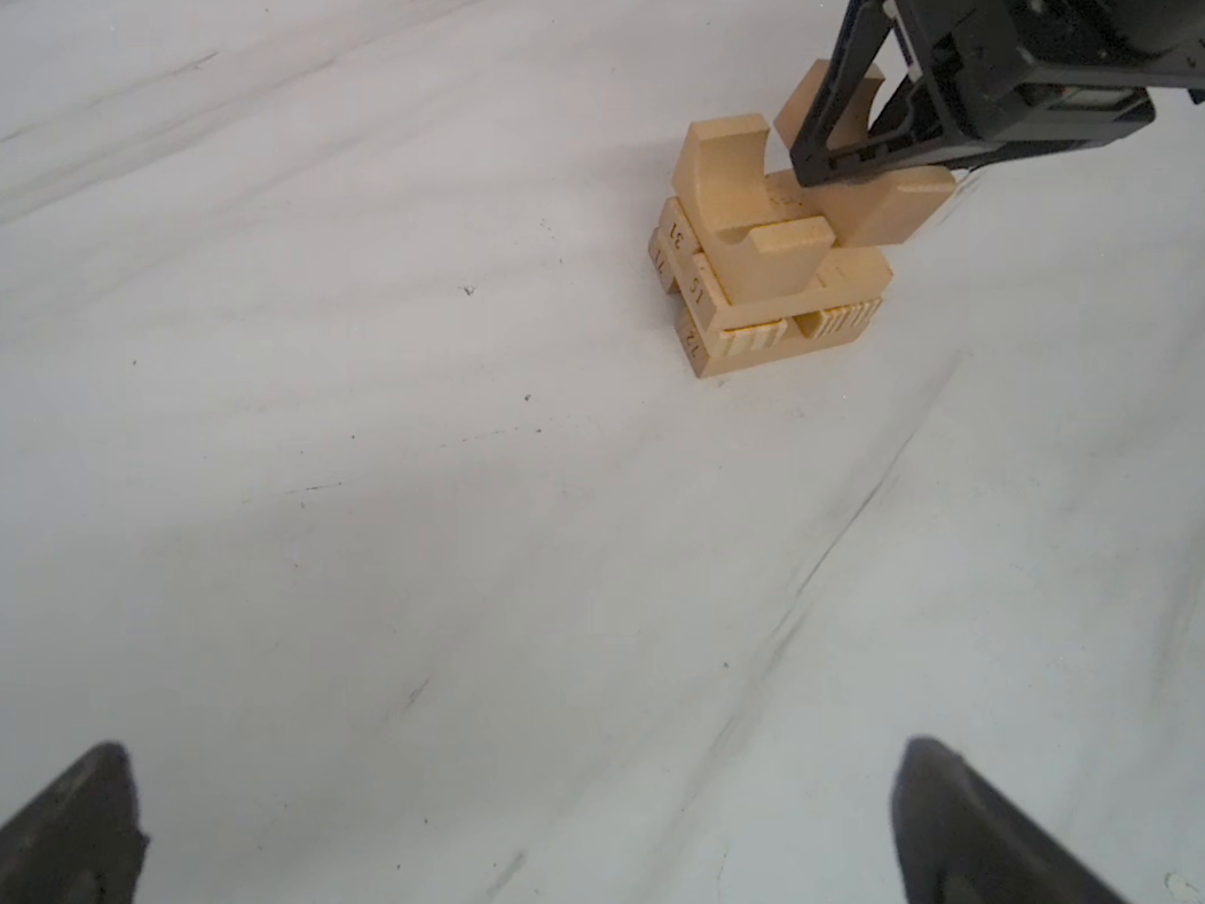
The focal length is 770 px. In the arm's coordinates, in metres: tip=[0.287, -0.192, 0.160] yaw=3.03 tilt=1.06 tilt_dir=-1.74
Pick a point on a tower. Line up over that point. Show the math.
Tower: at (773, 300)
Spot straight below the gripper: (455, 860)
Gap right in the picture ≈ 0.107 m
Gap up in the picture ≈ 0.160 m
Picture right, in the arm's axes = (cos(yaw), sin(yaw)) = (cos(3.03), sin(3.03)) = (-0.994, 0.111)
Picture up, in the arm's axes = (-sin(yaw), cos(yaw)) = (-0.111, -0.994)
Move = gap right × picture right + gap up × picture up = 0.107 × (-0.994, 0.111) + 0.160 × (-0.111, -0.994) = (-0.124, -0.147) m
Target = tip + move = (0.287, -0.192) + (-0.124, -0.147) = (0.163, -0.339) m
Length of the move = √((-0.124)² + (-0.147)²) = 0.192 m
Lined up to begin with (within 0.02 m)? 0.192 ≥ 0.02, so no
